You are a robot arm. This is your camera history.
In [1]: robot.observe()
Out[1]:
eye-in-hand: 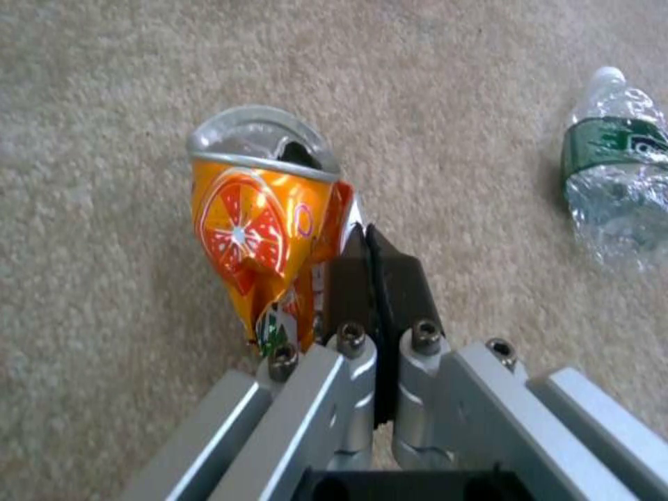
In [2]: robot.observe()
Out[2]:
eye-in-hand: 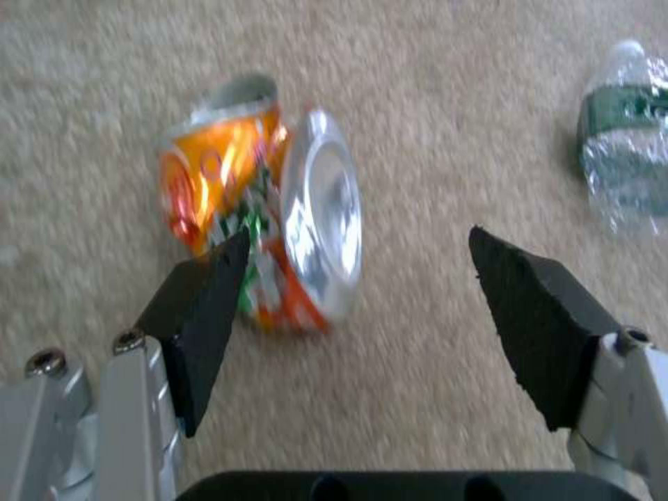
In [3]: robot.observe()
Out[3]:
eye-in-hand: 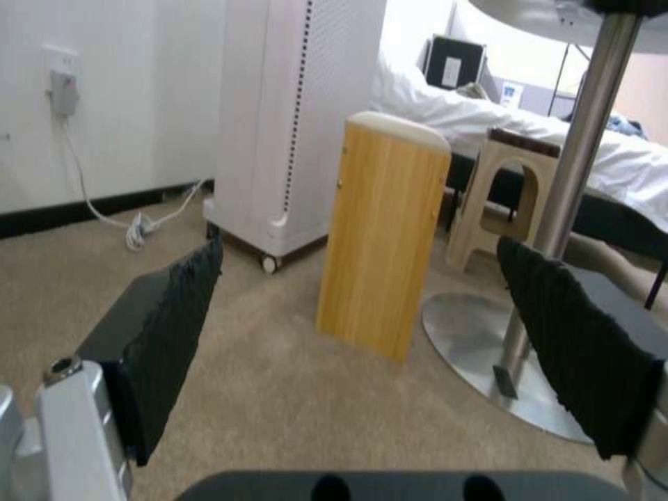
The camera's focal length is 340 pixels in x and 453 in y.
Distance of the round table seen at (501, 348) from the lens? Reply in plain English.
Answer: I'd say 96.5 cm.
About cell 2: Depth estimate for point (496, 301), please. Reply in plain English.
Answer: I'd estimate 11.9 cm.
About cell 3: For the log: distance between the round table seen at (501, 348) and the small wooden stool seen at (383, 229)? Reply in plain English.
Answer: About 48.2 cm apart.
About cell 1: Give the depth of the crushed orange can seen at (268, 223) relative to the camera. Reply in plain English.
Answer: 12.5 cm, roughly.
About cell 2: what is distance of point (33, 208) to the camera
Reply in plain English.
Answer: The depth is 12.3 cm.
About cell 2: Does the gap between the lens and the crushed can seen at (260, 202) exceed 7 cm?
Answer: Yes
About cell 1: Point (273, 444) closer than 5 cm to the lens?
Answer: No
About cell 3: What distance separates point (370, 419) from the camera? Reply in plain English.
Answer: I'd say 66.4 cm.
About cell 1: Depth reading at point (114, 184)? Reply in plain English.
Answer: 15.2 cm from the camera.
